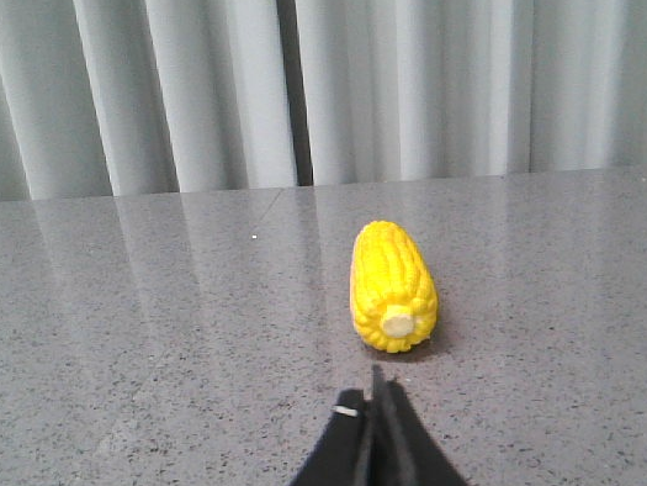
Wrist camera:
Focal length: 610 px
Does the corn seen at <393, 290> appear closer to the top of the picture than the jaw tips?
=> Yes.
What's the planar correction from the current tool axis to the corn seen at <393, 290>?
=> Shift 1.2 centimeters right and 5.9 centimeters down.
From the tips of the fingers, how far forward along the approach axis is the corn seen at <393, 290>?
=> 21.2 centimeters more.
